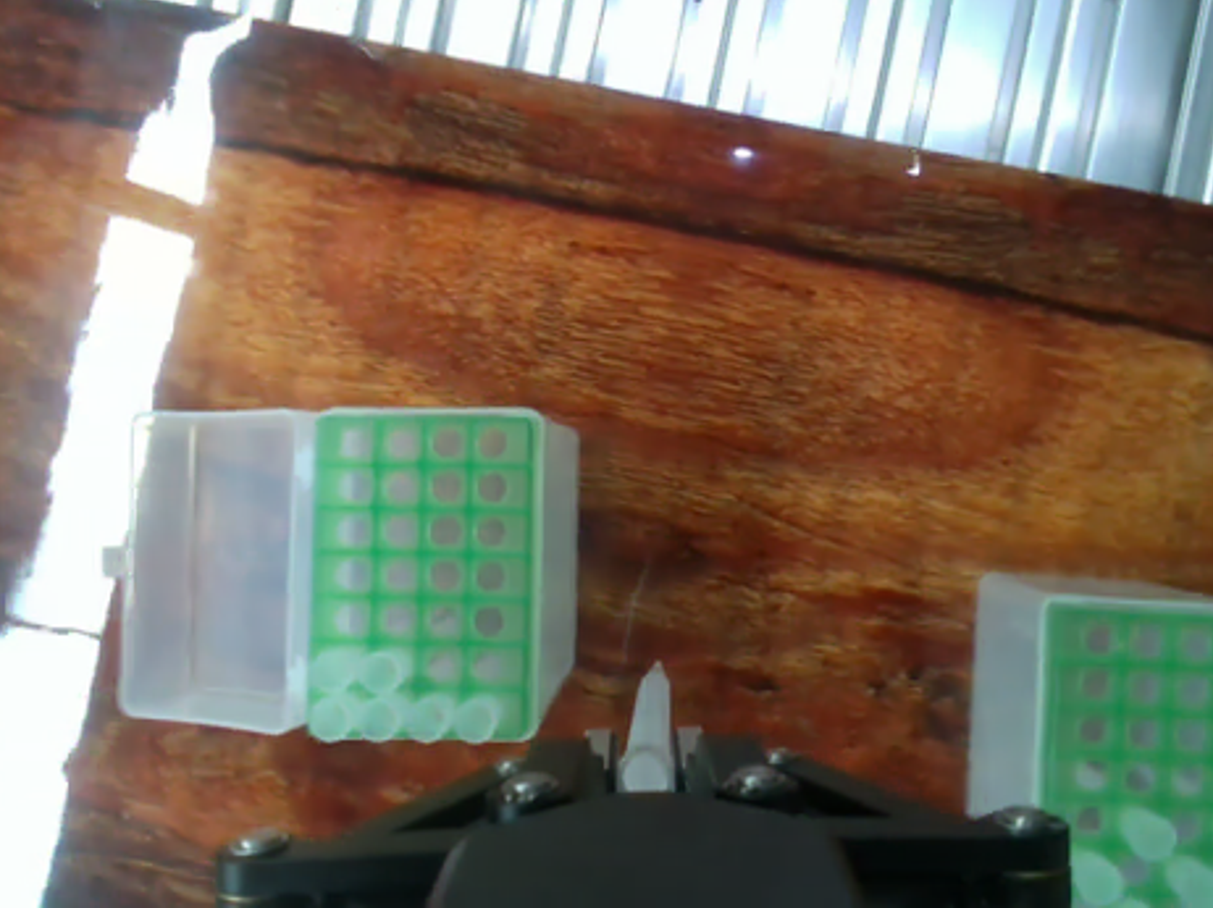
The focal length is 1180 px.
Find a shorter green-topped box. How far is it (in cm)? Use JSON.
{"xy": [350, 565], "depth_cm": 44.7}
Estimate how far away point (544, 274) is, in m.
0.585
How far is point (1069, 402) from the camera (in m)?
0.574
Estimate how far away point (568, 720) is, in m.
0.579
